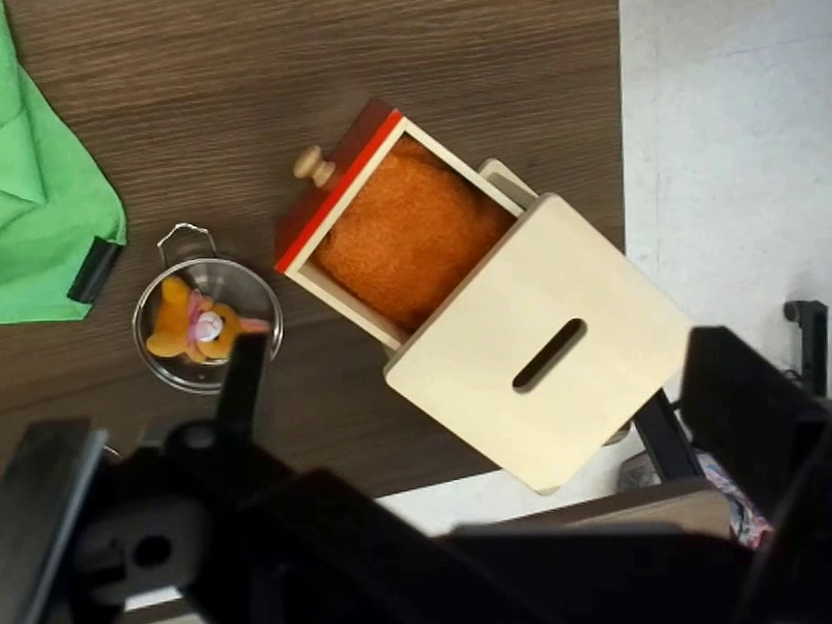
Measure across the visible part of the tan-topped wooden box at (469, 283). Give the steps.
Real span ≈ 13.9 cm
Opposite edges: (384, 373), (555, 194)
Span in pixels = √((555 − 384)² + (373 − 194)²) = 248 px
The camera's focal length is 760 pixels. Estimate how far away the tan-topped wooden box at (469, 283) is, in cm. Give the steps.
Distance = focal length × real span / span in pixels = 760 × 13.9 / 248 = 42.6 cm
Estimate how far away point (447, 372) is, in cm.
44.5
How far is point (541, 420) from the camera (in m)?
0.47
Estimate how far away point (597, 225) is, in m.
0.55
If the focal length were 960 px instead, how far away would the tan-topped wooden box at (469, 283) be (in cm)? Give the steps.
Distance = focal length × real span / span in pixels = 960 × 13.9 / 248 = 53.8 cm
